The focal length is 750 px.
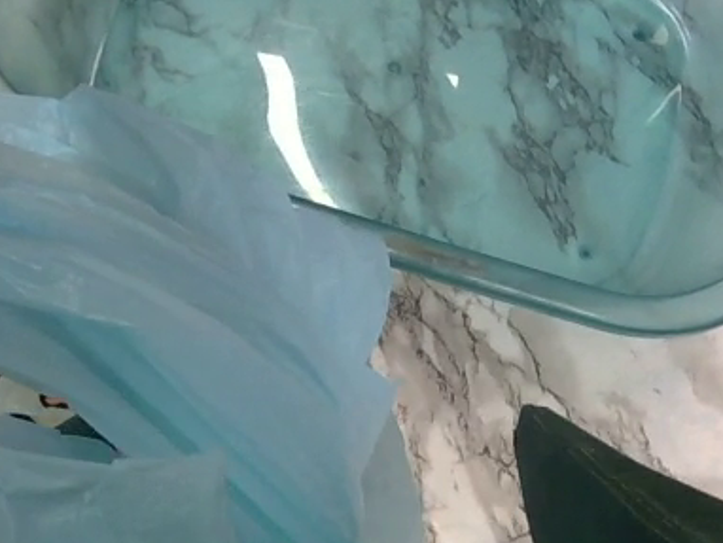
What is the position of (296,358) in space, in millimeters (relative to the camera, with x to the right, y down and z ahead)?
(-12, 15, 130)

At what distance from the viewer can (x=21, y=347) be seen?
10.2 centimetres

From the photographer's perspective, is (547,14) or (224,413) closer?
(224,413)

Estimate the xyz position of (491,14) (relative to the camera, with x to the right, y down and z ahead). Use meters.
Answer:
(0.068, -0.136, 0.406)

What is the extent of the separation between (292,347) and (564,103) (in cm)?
30.5

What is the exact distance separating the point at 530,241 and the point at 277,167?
0.131 meters

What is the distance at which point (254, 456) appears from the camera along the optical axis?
0.110 metres

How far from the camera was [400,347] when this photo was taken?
0.352 m

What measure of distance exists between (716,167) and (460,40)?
0.483ft

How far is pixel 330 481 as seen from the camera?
0.385 ft

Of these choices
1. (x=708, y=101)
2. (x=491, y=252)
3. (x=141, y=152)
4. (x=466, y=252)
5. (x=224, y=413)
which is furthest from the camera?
(x=708, y=101)

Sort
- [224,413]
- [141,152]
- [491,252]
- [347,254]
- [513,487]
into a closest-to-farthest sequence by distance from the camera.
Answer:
[224,413] < [141,152] < [347,254] < [513,487] < [491,252]

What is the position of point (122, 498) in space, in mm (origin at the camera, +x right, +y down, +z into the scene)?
(-26, 25, 79)

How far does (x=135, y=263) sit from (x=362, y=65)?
0.297 m

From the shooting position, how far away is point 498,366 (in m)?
0.353

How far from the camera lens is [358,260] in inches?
7.33

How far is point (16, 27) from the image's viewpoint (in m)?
0.386

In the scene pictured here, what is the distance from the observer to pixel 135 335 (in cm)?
10.5

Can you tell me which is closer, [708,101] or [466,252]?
[466,252]

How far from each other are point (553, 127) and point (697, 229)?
3.49 inches

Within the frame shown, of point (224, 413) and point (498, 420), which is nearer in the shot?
point (224, 413)

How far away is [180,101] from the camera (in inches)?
14.95
